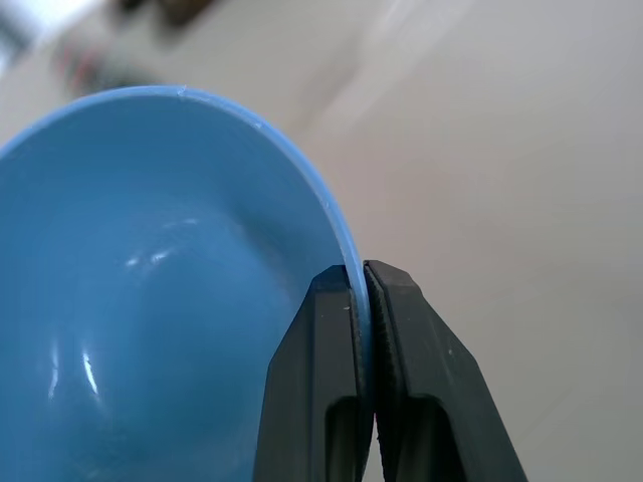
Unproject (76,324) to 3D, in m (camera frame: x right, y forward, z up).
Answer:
(-0.088, 0.142, -0.029)

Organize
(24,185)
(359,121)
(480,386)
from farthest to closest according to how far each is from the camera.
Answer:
(359,121)
(24,185)
(480,386)

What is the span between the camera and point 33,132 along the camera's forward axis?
0.11 metres

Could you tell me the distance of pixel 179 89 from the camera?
3.78 inches

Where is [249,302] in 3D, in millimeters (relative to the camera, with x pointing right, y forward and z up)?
(-23, 128, -19)

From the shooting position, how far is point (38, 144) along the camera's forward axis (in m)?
0.11

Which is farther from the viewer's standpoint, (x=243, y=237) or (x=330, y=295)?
(x=243, y=237)

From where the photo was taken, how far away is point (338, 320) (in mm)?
68

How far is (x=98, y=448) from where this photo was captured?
132 millimetres

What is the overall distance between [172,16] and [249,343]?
378mm

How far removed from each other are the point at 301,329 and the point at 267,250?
0.06 metres

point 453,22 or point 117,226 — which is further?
point 453,22

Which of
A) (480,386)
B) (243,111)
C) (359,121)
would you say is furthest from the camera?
(359,121)

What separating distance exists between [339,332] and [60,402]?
12.3 centimetres

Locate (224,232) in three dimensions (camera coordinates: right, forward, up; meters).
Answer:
(-0.032, 0.131, 0.004)

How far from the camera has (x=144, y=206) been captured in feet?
0.44

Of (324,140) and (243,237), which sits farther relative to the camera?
(324,140)

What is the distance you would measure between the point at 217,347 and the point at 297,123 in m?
0.17

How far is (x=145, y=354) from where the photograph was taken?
0.457 ft

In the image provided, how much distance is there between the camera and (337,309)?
70 millimetres

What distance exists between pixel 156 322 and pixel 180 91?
3.24 inches

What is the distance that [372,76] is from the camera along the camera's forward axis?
10.21 inches

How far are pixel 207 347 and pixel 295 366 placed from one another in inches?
3.05
